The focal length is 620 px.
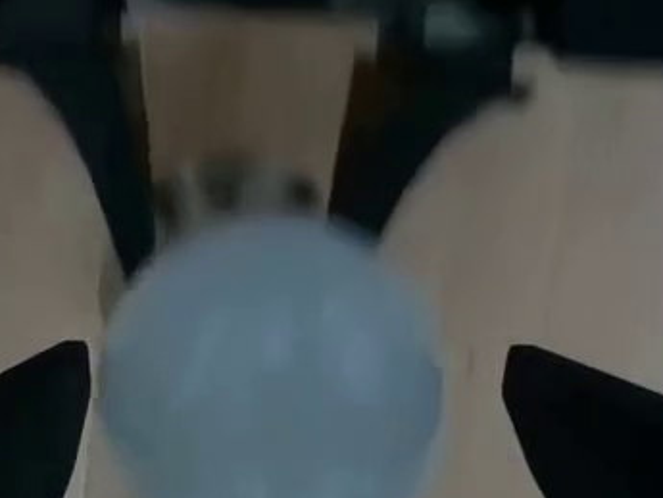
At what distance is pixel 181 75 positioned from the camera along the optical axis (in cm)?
21.7

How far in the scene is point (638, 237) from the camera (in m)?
0.254

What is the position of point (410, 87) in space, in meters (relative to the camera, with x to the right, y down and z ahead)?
(0.017, -0.036, 0.145)

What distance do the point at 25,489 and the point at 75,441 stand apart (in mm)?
19

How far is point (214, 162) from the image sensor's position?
0.728 ft

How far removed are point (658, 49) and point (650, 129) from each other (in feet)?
0.424

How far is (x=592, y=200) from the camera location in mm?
249

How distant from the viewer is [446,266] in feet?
0.790

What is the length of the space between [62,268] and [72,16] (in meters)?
0.120

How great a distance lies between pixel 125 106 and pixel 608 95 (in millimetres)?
186

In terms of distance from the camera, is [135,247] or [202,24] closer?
[135,247]

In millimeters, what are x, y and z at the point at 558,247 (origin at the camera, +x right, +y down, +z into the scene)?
(83, -1, 248)

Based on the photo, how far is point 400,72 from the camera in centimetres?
15.0

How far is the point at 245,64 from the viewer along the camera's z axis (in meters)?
0.221

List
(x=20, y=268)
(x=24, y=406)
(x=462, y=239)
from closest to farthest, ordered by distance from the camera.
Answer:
1. (x=24, y=406)
2. (x=20, y=268)
3. (x=462, y=239)

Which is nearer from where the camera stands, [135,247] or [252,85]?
[135,247]

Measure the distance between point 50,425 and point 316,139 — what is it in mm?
161

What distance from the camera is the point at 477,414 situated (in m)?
0.247

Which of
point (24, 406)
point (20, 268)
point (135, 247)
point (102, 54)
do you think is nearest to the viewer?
point (24, 406)

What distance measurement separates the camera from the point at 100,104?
0.130m

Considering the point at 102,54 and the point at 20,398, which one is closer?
the point at 20,398

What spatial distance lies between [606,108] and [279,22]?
124mm

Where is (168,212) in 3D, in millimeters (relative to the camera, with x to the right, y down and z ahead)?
(-59, -13, 220)
